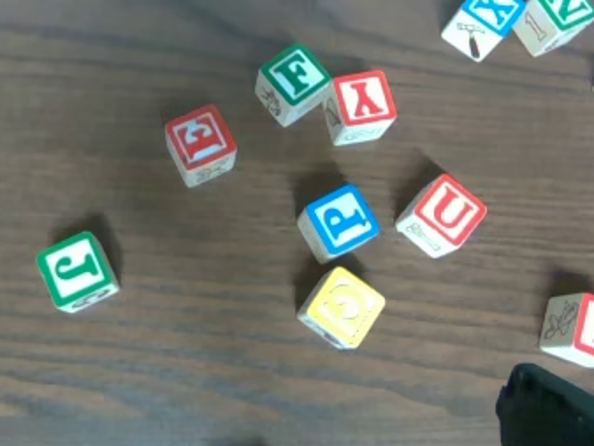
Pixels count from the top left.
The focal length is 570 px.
Which of the green-edged cube located at (81, 281) or the block located at (589, 334) could be slid left, as the camera sees it, without getting any closer to the other? Answer in JSON.
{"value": "the green-edged cube"}
Suppose the camera were aimed squarely at the block located at (589, 334). Which way, left or right, should it pan to center the green-edged cube located at (81, 281)? Answer in JSON.
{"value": "left"}
